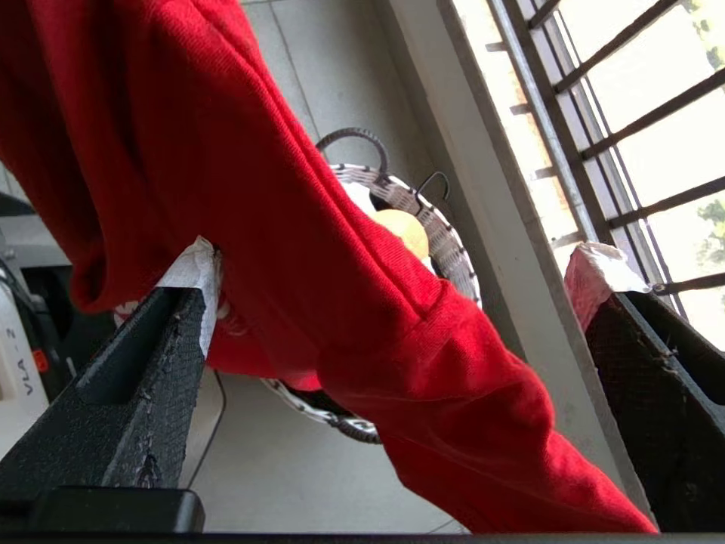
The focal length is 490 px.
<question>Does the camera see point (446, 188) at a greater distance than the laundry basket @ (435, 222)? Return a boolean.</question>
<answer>True</answer>
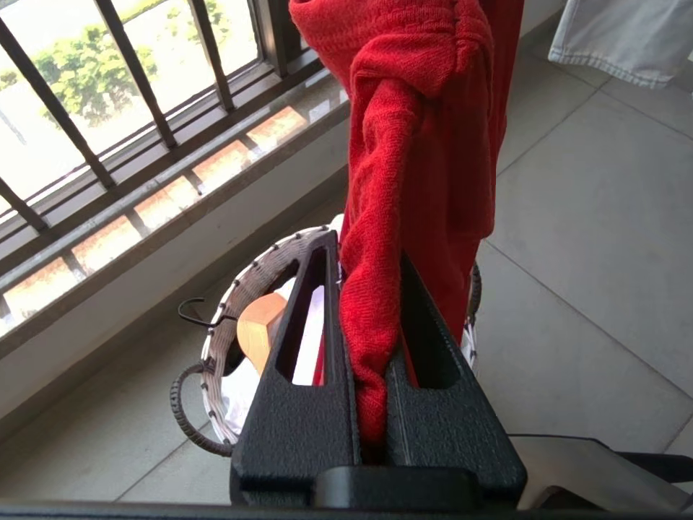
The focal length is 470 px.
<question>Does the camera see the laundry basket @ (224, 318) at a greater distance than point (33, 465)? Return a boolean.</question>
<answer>False</answer>
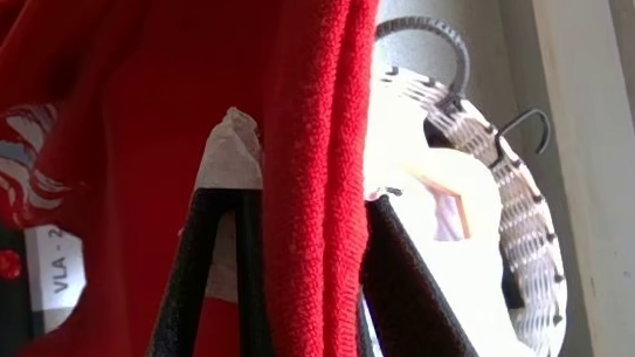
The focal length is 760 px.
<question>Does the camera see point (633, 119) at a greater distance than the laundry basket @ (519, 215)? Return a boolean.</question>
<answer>True</answer>
